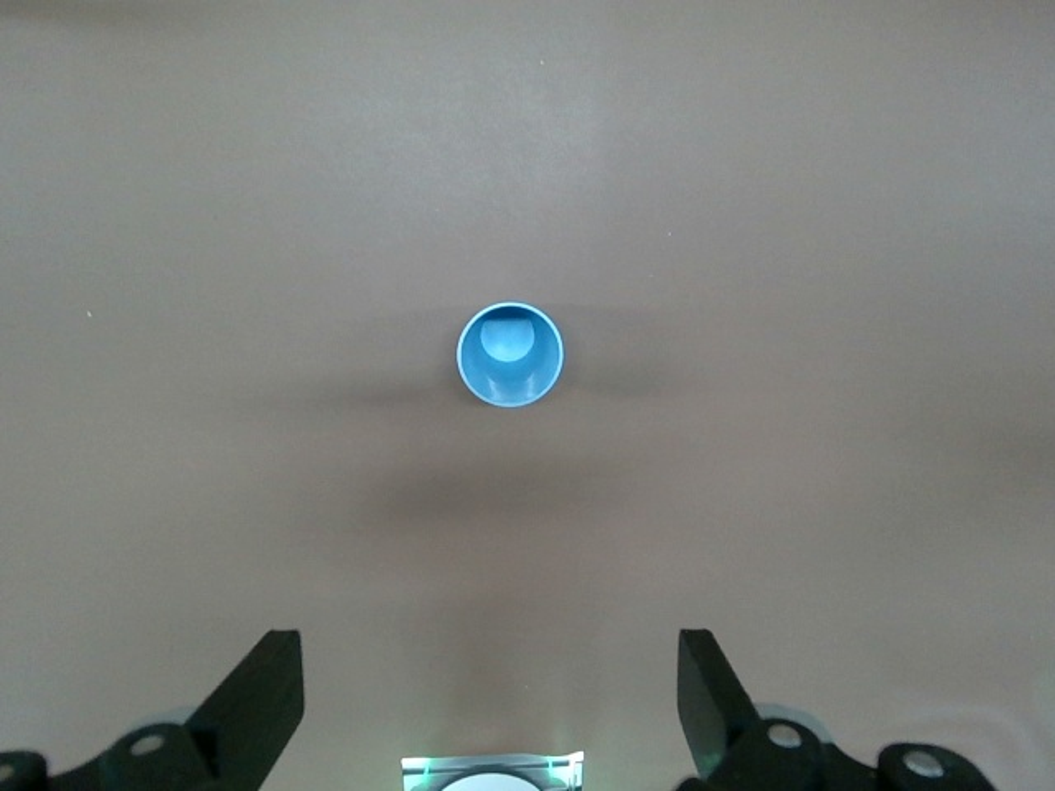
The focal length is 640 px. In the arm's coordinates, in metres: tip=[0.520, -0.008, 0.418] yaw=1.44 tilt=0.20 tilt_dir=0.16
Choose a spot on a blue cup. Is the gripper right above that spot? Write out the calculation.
Blue cup: at (511, 346)
Spot straight below the gripper: (492, 343)
Offset right in the image ≈ 0.017 m
Offset up in the image ≈ -0.004 m
Image right, in the arm's axes = (cos(yaw), sin(yaw)) = (cos(1.44), sin(1.44)) = (0.130, 0.991)
Image up, in the arm's axes = (-sin(yaw), cos(yaw)) = (-0.991, 0.130)
Move = offset right * image right + offset up * image up = 0.017 * (0.130, 0.991) + (-0.004) * (-0.991, 0.130) = (0.006, 0.016) m
New position = tip + move = (0.520, -0.008) + (0.006, 0.016) = (0.526, 0.008) m
Distance to move = sqrt(0.006^2 + 0.016^2) = 0.017 m
Lined up (within 0.02 m)? 0.017 < 0.02, so yes
